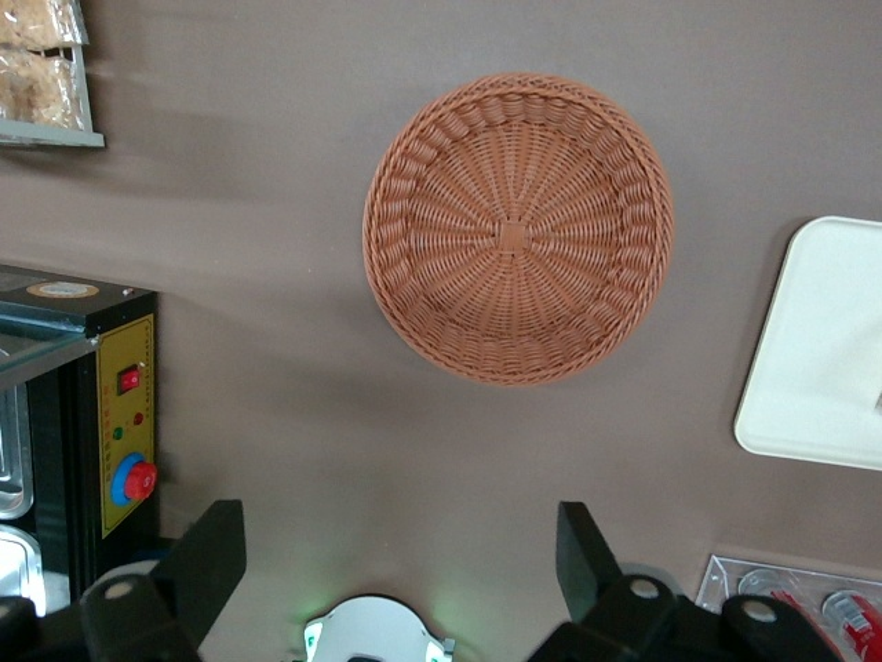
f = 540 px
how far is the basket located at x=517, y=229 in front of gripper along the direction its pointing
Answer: Approx. 0.397 m
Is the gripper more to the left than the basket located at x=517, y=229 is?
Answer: Yes
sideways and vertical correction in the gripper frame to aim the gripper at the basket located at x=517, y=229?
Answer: Right 0.088 m / up 0.097 m
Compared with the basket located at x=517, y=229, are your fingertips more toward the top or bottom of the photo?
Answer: Bottom
